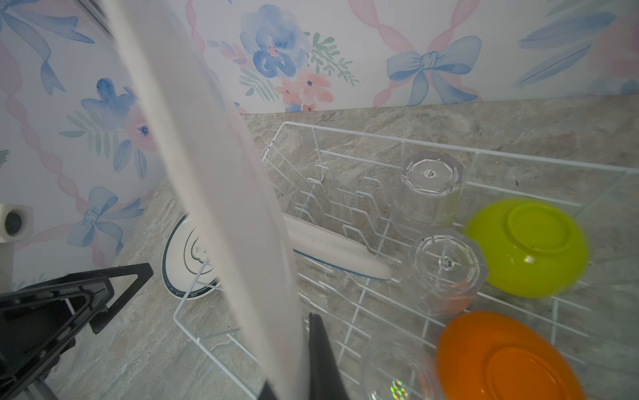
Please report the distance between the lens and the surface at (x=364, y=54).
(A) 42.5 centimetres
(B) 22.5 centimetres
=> (A) 42.5 centimetres
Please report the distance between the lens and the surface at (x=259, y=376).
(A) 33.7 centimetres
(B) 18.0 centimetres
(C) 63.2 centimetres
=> (A) 33.7 centimetres
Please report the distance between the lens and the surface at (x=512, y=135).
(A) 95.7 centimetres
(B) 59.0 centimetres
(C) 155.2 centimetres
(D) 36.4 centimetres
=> (D) 36.4 centimetres
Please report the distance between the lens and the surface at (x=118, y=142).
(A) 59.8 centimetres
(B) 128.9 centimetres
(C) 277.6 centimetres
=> (A) 59.8 centimetres
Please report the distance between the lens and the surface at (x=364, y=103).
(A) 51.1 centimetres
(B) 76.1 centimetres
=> (A) 51.1 centimetres
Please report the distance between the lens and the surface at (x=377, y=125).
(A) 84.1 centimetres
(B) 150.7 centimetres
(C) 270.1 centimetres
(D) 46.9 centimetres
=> (D) 46.9 centimetres
